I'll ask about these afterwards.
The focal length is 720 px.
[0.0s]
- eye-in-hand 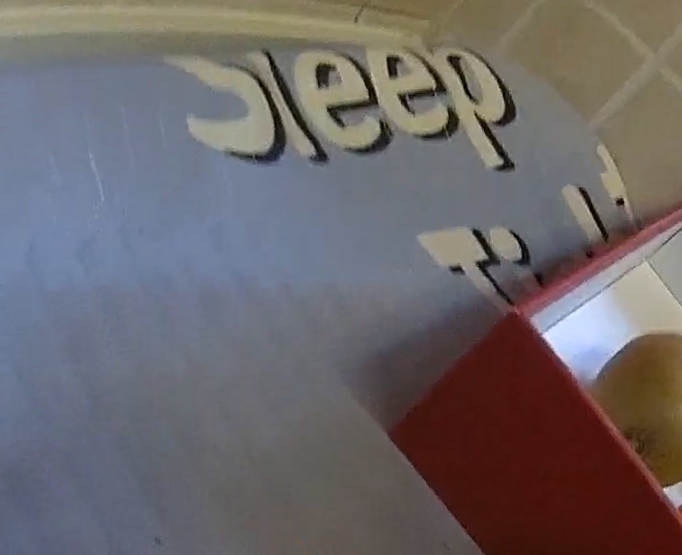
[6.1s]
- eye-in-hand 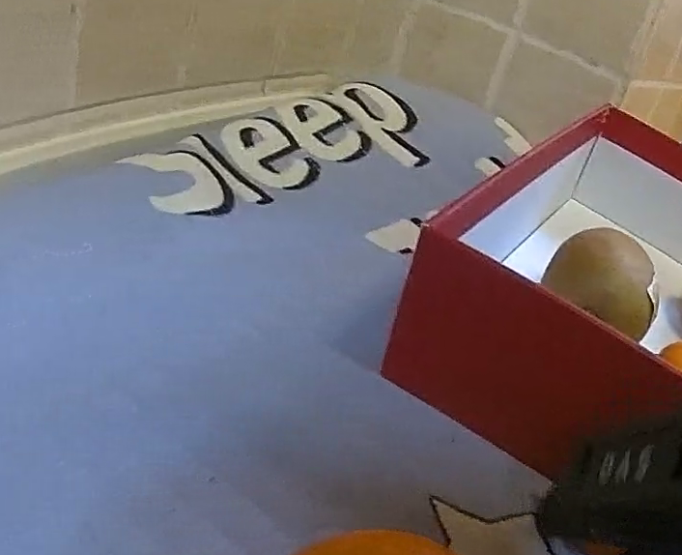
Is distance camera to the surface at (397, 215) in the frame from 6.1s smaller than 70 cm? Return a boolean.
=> True
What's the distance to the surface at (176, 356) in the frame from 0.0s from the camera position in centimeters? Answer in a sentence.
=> Seen from the camera, the surface at (176, 356) in the frame from 0.0s lies at a depth of 19.5 cm.
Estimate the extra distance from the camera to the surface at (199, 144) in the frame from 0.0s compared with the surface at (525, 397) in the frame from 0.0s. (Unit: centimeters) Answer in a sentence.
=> Compared with the surface at (525, 397) in the frame from 0.0s, the surface at (199, 144) in the frame from 0.0s is farther from the lens by 8.0 cm.
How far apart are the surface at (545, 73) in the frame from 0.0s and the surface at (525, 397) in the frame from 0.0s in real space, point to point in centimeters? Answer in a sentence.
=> The segment joining the surface at (545, 73) in the frame from 0.0s and the surface at (525, 397) in the frame from 0.0s has a length of 27.5 cm.
